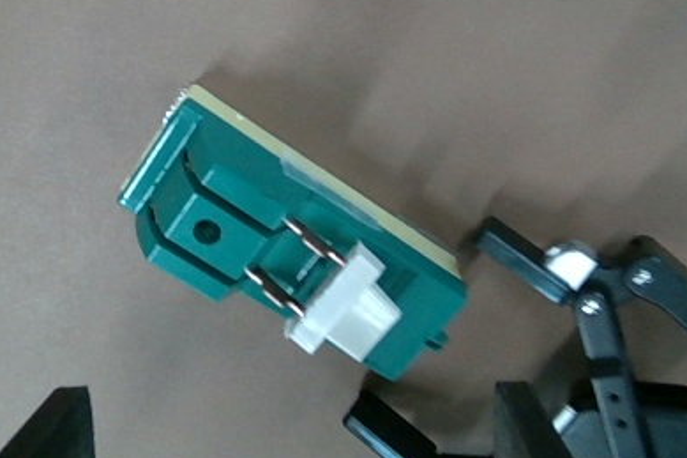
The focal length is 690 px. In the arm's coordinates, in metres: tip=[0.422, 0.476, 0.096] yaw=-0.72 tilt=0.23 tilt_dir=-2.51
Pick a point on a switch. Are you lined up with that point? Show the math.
Switch: at (283, 251)
Where the gripper would land: (314, 262)
Gap right in the image ≈ -0.010 m
Gap up in the image ≈ 0.003 m
Image right, in the arm's axes = (cos(yaw), sin(yaw)) = (cos(-0.72), sin(-0.72)) = (0.752, -0.659)
Image up, in the arm's axes = (-sin(yaw), cos(yaw)) = (0.659, 0.752)
Move = gap right * image right + gap up * image up = -0.010 * (0.752, -0.659) + 0.003 * (0.659, 0.752) = (-0.006, 0.009) m
New position = tip + move = (0.422, 0.476) + (-0.006, 0.009) = (0.416, 0.485) m
Length of the move = sqrt((-0.006)^2 + 0.009^2) = 0.011 m
Lined up (within 0.02 m)? 0.011 < 0.02, so yes
